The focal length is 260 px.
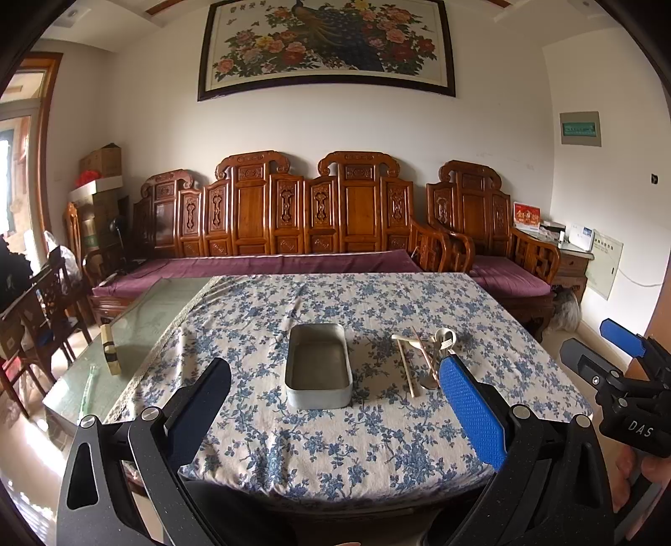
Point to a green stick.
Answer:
(88, 390)

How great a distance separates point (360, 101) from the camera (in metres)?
1.354

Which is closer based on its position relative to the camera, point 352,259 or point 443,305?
point 443,305

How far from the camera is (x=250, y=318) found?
70.4 cm

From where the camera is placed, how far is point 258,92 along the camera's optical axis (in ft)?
4.292

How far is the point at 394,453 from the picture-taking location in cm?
33.8

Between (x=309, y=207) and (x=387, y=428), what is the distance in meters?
1.396

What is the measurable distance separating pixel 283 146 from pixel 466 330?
149.1 centimetres

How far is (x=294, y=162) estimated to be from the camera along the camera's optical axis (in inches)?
59.76

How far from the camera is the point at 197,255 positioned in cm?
159.7

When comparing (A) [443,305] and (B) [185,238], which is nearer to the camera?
(A) [443,305]

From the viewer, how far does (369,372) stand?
518mm

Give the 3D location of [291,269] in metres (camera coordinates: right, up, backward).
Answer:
(-0.230, 0.087, -1.350)

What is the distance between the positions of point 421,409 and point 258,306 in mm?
552

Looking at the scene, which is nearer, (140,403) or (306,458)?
(306,458)

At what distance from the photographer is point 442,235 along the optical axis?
3.520 ft

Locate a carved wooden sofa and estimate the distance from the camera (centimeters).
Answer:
[293, 219], 156.4 centimeters

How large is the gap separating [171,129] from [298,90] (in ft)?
3.202

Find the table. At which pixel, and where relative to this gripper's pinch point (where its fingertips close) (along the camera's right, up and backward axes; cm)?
(377, 462), offset (6.5, -23.6, -19.6)

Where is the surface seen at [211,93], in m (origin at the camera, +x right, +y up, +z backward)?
(-0.853, 1.331, -1.264)

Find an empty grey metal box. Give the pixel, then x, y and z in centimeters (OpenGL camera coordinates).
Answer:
(318,366), at (-3.6, -17.2, -53.7)

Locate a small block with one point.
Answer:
(109,348)
